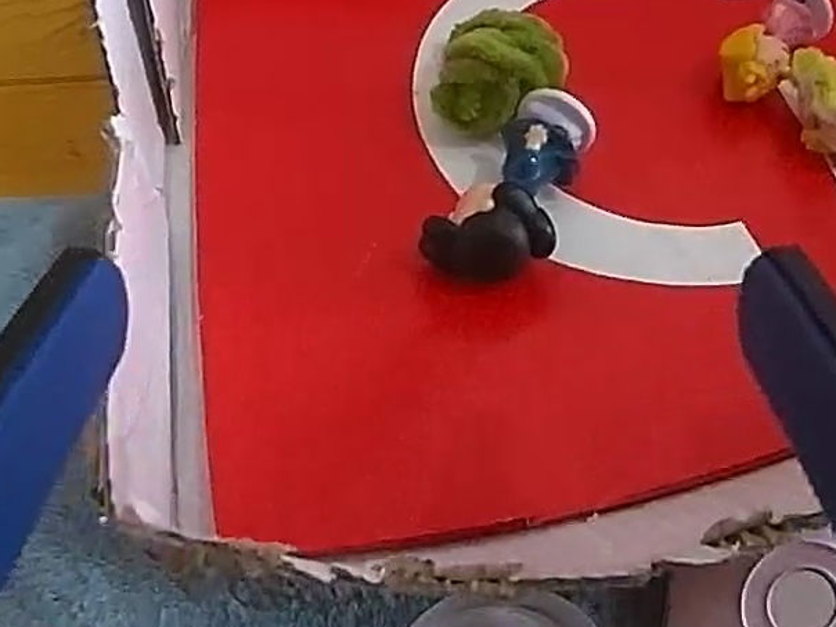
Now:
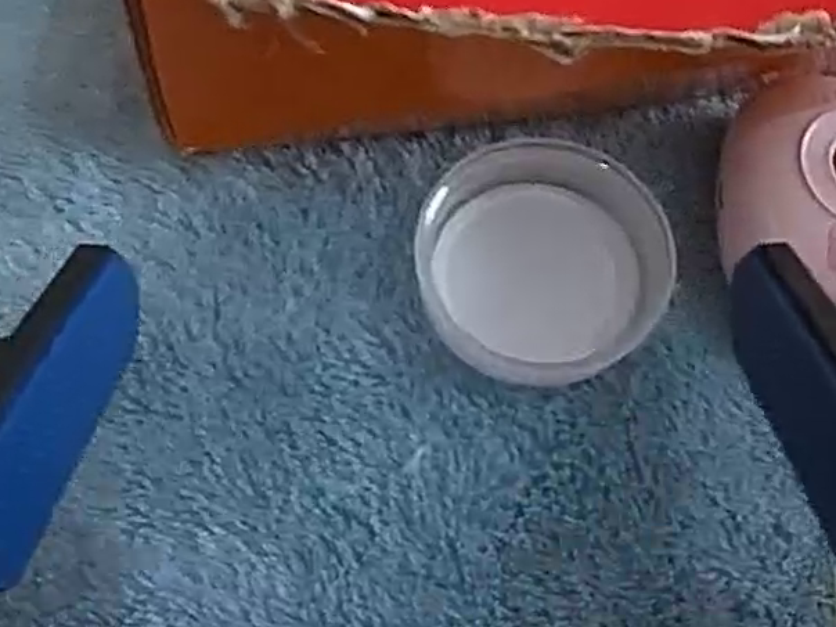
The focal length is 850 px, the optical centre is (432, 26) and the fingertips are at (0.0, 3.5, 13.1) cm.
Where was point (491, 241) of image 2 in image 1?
out of view
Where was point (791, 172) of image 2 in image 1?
[729, 618]
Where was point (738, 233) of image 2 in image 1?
out of view
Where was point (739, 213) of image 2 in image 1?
out of view
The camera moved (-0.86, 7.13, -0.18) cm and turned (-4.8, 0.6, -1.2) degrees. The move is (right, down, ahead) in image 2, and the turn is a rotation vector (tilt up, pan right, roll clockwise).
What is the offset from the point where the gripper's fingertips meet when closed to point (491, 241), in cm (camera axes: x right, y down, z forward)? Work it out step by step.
Match in image 1: out of view, so can't triangulate
Estimated depth ≈ 13.6 cm
Right of the camera = (x − centre x) × depth ÷ focal length = (491 − 432) × 13.6 ÷ 850 = 0.9 cm
Down from the camera = (y − centre y) × depth ÷ focal length = (241 − 26) × 13.6 ÷ 850 = 3.4 cm
From the fingertips = (right, down, depth) − fingertips = (0.9, 3.4, 13.6) − (0.0, 3.5, 13.1) = (0.9, -0.1, 0.5) cm
If I closed now, would that point be between the fingertips? maybe
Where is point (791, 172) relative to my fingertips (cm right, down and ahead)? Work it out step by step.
Match in image 1: (729, 618)
Lens distortion: too large to triangulate
Estimated depth ≈ 12.7 cm
Right of the camera ≈ 5.8 cm
Down from the camera ≈ 2.4 cm
From the fingertips = (right, down, depth) − fingertips = (5.8, 2.4, 12.7) − (0.0, 3.5, 13.1) = (5.8, -1.1, -0.4) cm
If I closed now, would that point be between the fingertips? no
